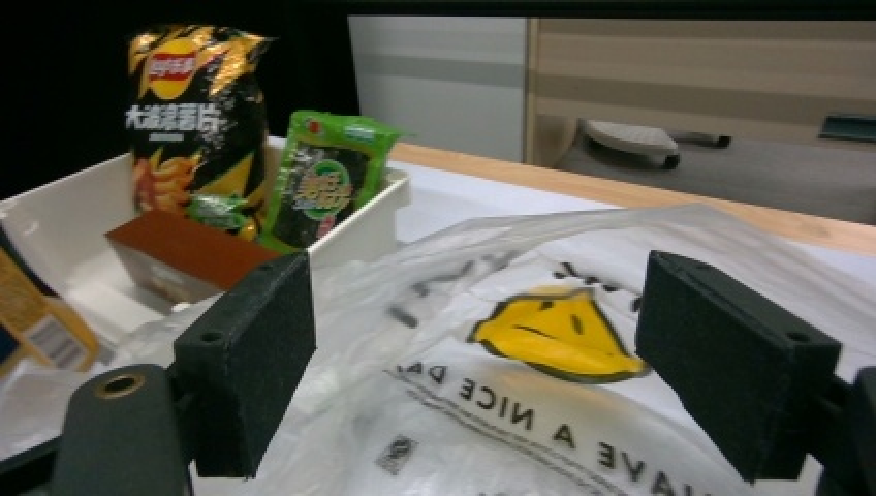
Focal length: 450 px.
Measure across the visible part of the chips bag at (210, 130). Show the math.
Actual span ~ 13.0 cm
Edges: (128, 128), (266, 133)
Span in the image = sqrt((266 - 128)**2 + (133 - 128)**2) = 138 px
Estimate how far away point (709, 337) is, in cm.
7.8
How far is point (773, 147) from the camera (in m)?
1.871
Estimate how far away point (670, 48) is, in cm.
123.1
